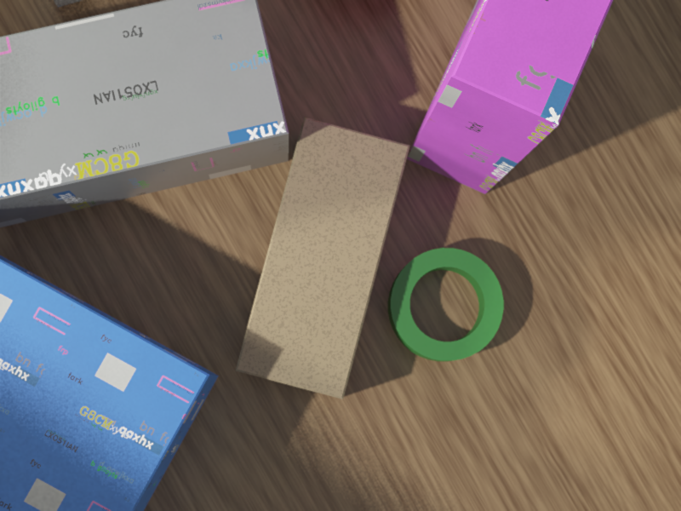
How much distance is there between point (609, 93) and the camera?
2.199 ft

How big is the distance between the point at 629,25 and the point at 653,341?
14.1 cm

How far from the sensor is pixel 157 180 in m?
0.63

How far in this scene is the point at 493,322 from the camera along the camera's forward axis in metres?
0.64

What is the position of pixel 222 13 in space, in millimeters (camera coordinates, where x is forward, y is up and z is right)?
(590, 95, -46)

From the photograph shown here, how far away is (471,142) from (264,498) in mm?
186

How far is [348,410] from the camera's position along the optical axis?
0.65 meters

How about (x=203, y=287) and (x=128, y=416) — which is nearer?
(x=128, y=416)

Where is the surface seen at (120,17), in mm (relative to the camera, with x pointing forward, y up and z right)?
(589, 93, -86)

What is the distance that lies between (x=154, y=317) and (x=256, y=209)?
0.06m

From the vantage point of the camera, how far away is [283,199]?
619 mm

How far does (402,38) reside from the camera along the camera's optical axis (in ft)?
2.19

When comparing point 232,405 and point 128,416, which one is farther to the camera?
point 232,405

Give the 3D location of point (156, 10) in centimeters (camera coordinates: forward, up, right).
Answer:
(58.9, 9.6, -7.2)

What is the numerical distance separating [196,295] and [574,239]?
16.7 centimetres

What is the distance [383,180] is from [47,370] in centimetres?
15.7

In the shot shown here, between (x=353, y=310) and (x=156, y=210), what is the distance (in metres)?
0.10

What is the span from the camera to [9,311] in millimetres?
572

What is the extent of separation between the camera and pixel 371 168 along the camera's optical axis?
2.039ft

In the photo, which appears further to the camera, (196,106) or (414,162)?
(414,162)

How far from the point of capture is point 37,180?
0.58m
